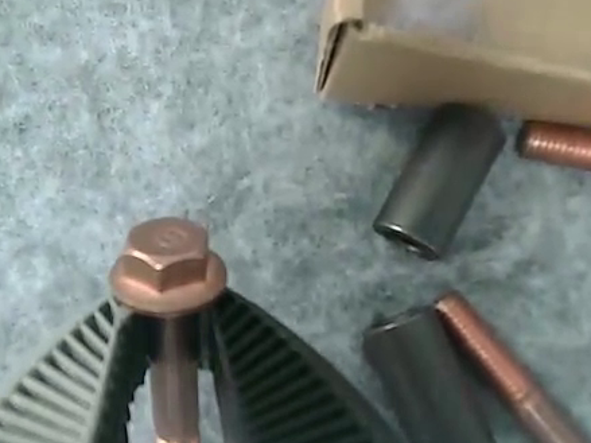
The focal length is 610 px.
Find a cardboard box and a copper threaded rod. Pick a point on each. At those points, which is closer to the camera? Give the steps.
Cardboard box: at (536, 37), depth ≈ 18.6 cm
Copper threaded rod: at (560, 144), depth ≈ 16.4 cm
Depths: 16.4 < 18.6
Closer to the camera: copper threaded rod
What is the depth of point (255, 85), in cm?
18.2
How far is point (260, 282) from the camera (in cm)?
17.1
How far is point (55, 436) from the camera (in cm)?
8.6
